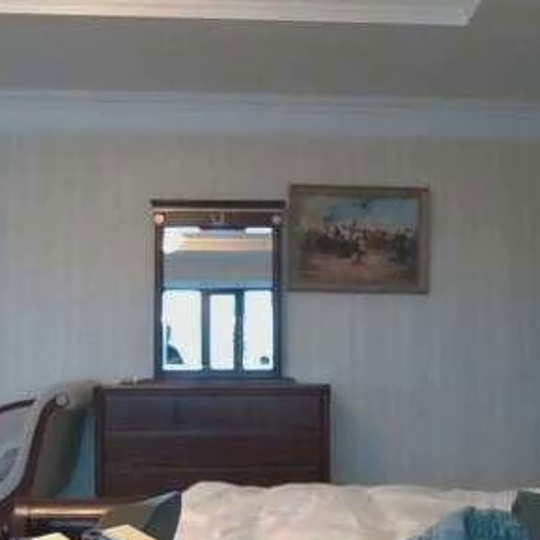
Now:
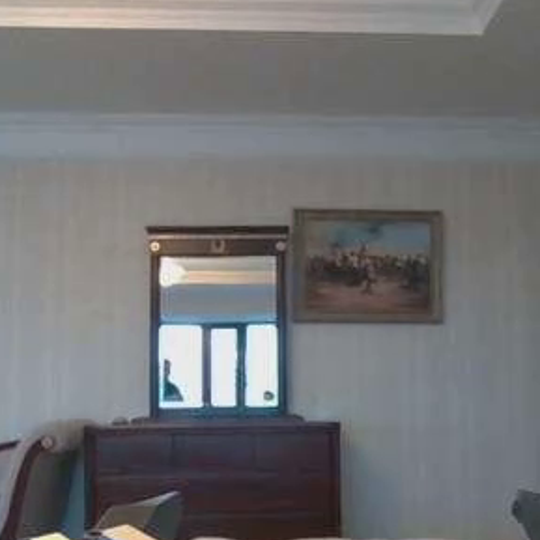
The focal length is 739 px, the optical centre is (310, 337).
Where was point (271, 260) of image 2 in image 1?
[268, 231]
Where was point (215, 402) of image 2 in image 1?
[214, 365]
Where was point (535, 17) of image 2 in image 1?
[515, 10]
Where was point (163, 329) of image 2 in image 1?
[166, 295]
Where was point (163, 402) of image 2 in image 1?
[166, 365]
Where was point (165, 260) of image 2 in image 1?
[167, 230]
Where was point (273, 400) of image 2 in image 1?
[269, 364]
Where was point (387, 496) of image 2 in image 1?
[374, 453]
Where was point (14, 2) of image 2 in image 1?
out of view
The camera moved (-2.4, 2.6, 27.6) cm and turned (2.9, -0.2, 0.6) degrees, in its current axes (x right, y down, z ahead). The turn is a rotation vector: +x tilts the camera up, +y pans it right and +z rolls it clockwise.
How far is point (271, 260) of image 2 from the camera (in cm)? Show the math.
In image 1: (268, 231)
Lens distortion: small
Corrected for the turn = (268, 231) rotated by (-2.9, 0.2, -0.6) degrees = (270, 269)
Parallax in y = 269 - 260 = 9 px, too small to triangulate
Depth by eye ≈ 390.9 cm
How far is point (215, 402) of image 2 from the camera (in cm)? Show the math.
In image 1: (214, 365)
Lens distortion: small
Corrected for the turn = (214, 365) rotated by (-2.9, 0.2, -0.6) degrees = (217, 404)
Parallax in x = 217 - 215 = 2 px, too small to triangulate
Depth by eye ≈ 382.3 cm
